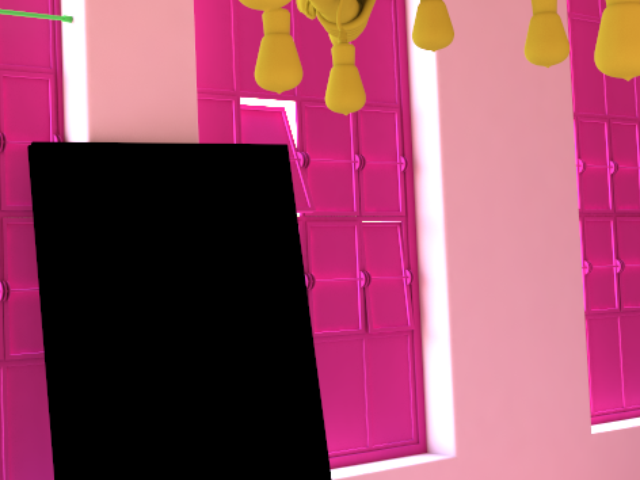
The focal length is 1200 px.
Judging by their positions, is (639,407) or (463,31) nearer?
(463,31)

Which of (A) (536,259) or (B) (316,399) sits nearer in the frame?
(B) (316,399)

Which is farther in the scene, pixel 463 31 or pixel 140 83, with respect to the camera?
pixel 463 31

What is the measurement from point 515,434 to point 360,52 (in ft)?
7.03

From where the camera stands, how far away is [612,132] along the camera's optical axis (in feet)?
24.4

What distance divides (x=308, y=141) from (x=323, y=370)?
111cm

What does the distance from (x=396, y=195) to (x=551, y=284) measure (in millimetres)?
1068

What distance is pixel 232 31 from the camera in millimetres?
5565

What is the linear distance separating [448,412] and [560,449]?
86 cm

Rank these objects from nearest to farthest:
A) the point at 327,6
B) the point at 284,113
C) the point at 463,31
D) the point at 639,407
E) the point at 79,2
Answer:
1. the point at 327,6
2. the point at 79,2
3. the point at 284,113
4. the point at 463,31
5. the point at 639,407

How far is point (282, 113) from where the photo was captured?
5844 mm

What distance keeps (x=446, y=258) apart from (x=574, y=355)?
1.11 metres

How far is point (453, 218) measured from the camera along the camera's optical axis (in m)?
6.17

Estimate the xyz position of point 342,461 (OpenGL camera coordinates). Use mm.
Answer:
(104, -1066, -5860)

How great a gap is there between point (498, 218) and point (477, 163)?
0.32 metres

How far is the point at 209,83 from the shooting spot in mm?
5465

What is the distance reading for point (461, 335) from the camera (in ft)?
20.2

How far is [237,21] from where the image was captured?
5593 millimetres

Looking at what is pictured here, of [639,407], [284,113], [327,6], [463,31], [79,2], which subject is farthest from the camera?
[639,407]

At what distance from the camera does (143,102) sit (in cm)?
496

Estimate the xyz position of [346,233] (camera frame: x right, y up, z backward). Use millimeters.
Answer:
(128, 32, -5972)

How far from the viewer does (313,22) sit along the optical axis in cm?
591

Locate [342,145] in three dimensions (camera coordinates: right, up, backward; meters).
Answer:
(0.11, 0.47, -5.98)
